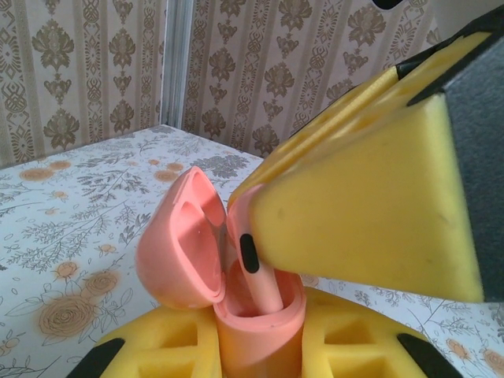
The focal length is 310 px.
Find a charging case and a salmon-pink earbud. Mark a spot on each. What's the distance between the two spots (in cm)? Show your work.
Charging case: at (260, 335), depth ≈ 6.1 cm
Salmon-pink earbud: at (266, 286), depth ≈ 6.5 cm
Offset across the image ≈ 0.9 cm
Depth offset = 6.5 − 6.1 = 0.4 cm
Distance = √(offset across the image² + depth offset²) = √(0.9² + 0.4²) = 1.0 cm
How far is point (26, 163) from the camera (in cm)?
45.7
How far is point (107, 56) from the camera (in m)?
0.57
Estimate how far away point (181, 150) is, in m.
0.62
